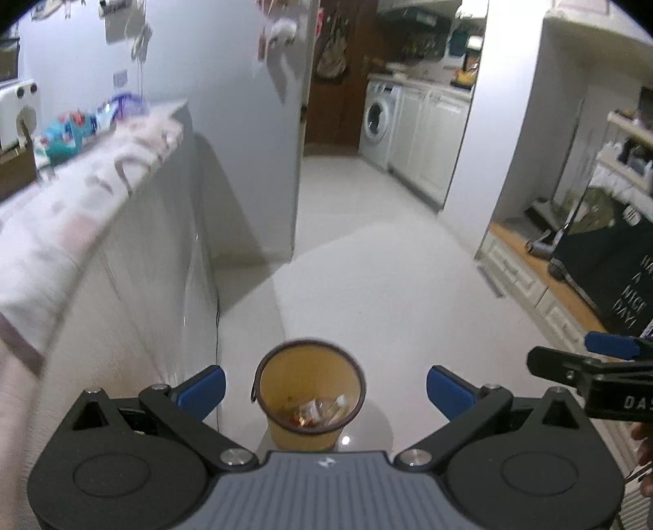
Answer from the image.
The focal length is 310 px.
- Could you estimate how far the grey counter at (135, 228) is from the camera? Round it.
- around 29 cm
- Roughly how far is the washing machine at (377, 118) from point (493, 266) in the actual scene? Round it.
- around 181 cm
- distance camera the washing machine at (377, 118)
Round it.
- around 244 cm
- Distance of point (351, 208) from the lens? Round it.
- around 192 cm
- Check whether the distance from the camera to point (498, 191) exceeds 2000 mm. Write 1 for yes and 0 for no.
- 0
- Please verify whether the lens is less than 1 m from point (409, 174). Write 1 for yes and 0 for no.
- 0
